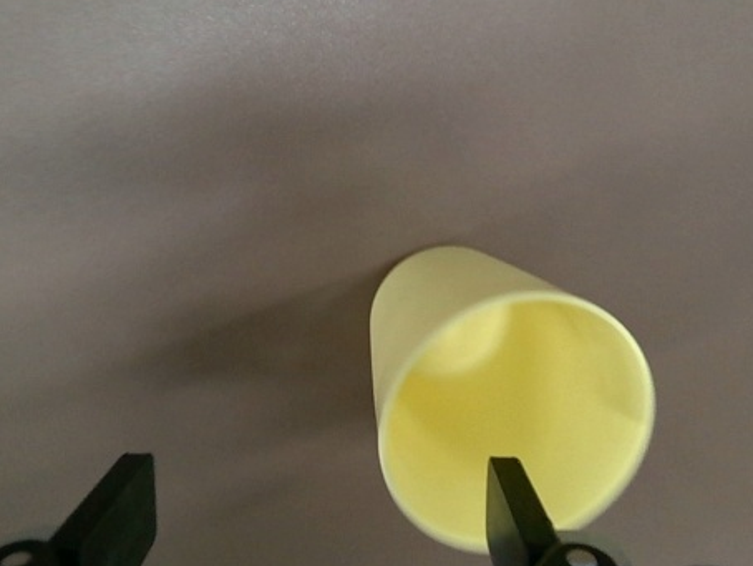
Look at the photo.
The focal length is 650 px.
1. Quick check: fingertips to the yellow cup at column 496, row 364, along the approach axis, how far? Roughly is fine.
8 cm
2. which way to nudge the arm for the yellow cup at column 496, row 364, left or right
right
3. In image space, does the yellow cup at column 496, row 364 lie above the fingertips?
yes
